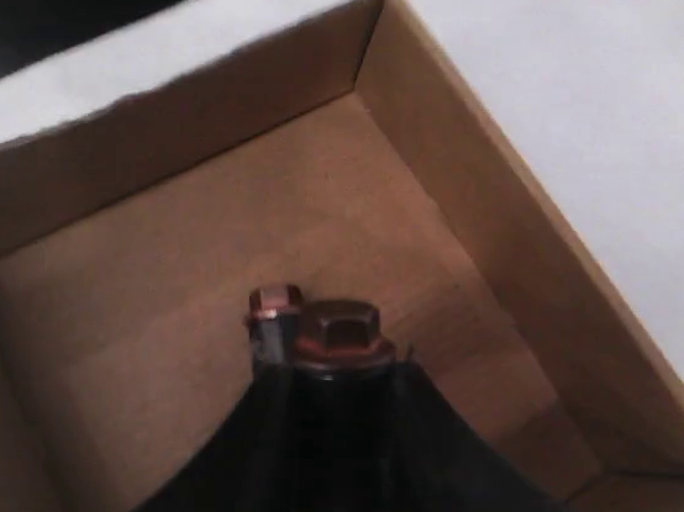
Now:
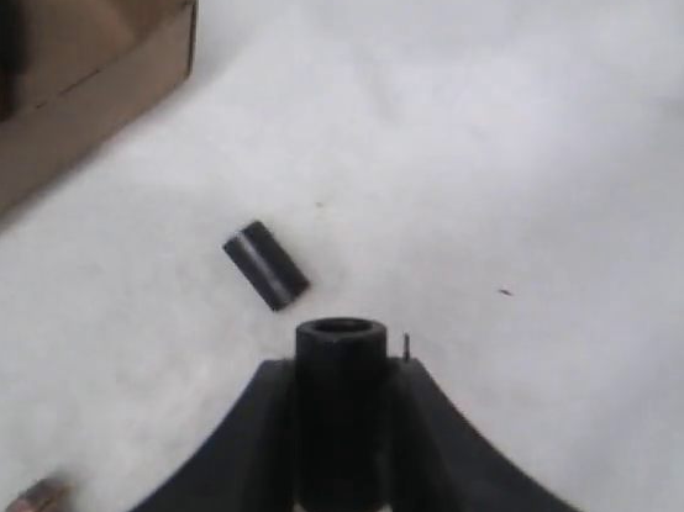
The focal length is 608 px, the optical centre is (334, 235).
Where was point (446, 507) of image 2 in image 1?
on the gripper
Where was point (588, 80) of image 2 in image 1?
out of view
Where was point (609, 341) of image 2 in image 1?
out of view
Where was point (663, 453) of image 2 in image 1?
out of view
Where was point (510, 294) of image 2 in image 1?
out of view
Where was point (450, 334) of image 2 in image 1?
out of view
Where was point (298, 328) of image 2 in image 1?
moved
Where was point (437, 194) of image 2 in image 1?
out of view
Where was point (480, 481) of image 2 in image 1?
on the gripper
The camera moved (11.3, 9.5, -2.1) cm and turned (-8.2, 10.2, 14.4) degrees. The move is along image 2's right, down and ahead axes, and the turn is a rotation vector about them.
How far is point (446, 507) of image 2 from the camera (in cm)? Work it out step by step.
Same point in image 1: it moves with the camera, so can't triangulate
Depth ~ 7.0 cm
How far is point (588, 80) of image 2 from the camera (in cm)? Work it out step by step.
Same point in image 1: out of view, so can't triangulate
Depth ~ 27.8 cm
